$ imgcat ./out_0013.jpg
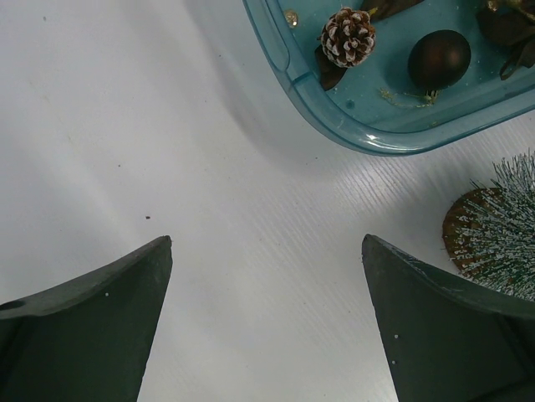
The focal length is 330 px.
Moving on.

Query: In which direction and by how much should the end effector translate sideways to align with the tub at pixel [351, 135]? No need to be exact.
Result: 55 millimetres right.
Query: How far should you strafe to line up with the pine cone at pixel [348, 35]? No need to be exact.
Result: 66 millimetres right.
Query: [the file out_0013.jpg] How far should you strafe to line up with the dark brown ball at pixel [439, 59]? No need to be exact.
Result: 138 millimetres right.
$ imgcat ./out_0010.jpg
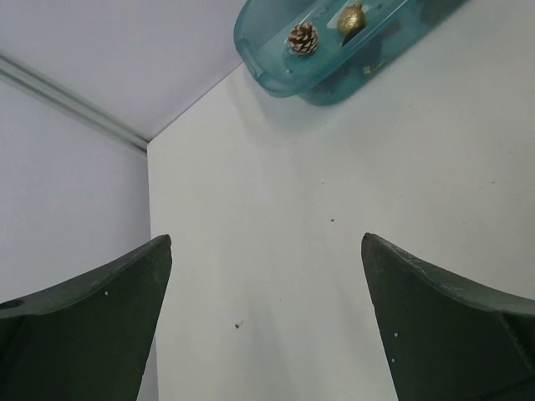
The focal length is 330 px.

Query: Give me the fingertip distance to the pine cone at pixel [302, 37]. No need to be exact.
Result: Approx. 405 millimetres.
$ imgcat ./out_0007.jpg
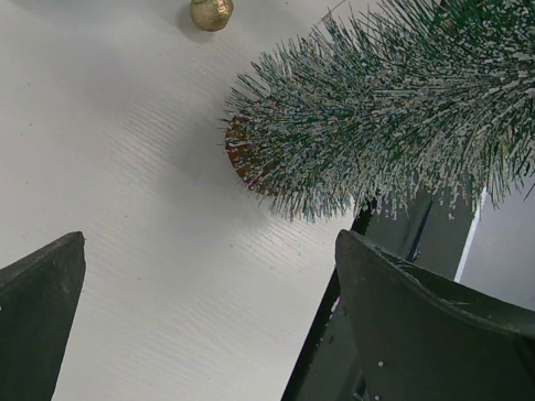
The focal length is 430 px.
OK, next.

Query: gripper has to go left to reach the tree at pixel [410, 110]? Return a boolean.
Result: False
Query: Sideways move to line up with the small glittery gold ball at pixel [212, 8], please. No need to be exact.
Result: 1 millimetre right.
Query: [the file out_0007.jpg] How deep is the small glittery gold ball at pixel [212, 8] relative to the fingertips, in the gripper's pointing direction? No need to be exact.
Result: Approx. 267 millimetres.
